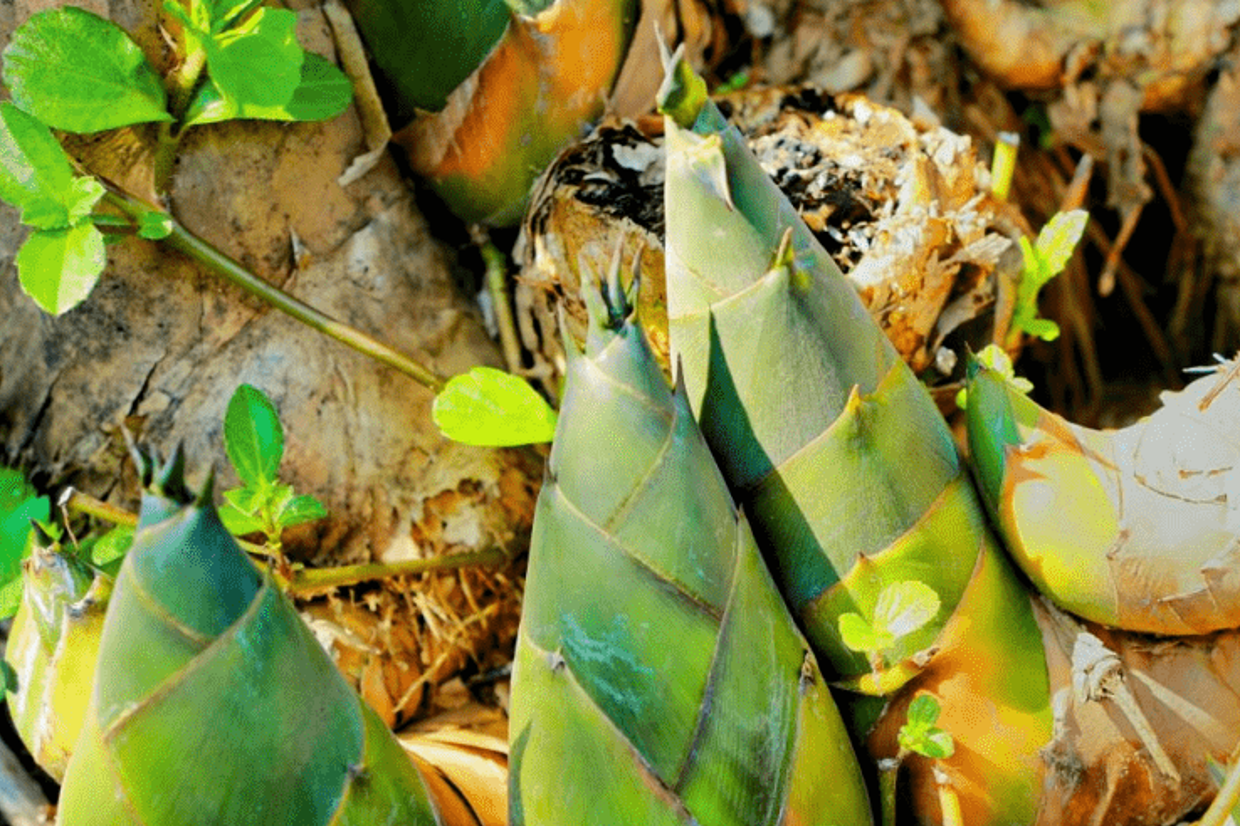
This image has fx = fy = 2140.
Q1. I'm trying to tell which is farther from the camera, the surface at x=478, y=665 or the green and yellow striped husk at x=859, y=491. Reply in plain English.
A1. That would be the surface at x=478, y=665.

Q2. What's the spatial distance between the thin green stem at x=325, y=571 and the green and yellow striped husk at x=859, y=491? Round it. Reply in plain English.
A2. roughly 15 cm

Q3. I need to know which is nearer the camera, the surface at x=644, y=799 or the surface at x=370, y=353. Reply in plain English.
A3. The surface at x=644, y=799 is closer.

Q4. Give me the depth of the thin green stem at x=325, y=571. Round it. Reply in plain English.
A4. 53 cm, roughly.

